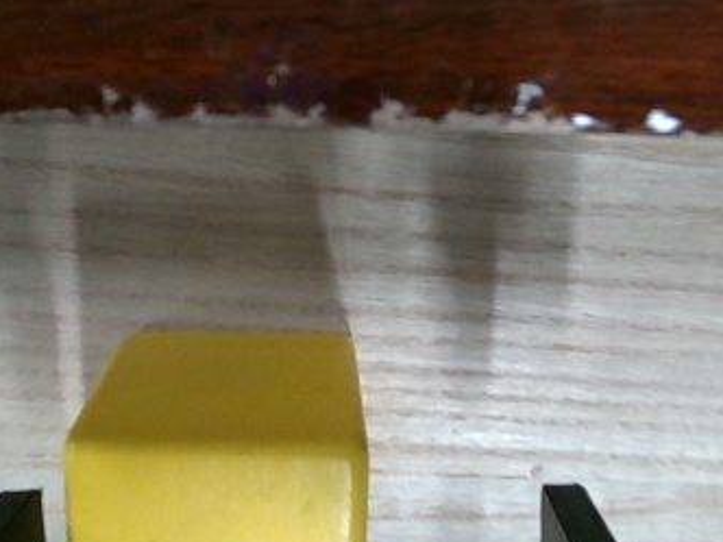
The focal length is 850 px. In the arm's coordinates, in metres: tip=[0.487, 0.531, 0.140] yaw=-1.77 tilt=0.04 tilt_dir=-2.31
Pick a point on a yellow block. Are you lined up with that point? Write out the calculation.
Yellow block: at (221, 506)
Spot straight below the gripper: (293, 501)
Error right in the picture ~ -0.010 m
Error up in the picture ~ 0.015 m
Picture right, in the arm's axes = (cos(yaw), sin(yaw)) = (cos(-1.77), sin(-1.77)) = (-0.198, -0.980)
Picture up, in the arm's axes = (-sin(yaw), cos(yaw)) = (0.980, -0.198)
Move = error right * picture right + error up * picture up = -0.010 * (-0.198, -0.980) + 0.015 * (0.980, -0.198) = (0.017, 0.007) m
Target = tip + move = (0.487, 0.531) + (0.017, 0.007) = (0.504, 0.538) m
Distance to move = sqrt(0.017**2 + 0.007**2) = 0.018 m
Lined up (within 0.02 m)? 0.018 < 0.02, so yes
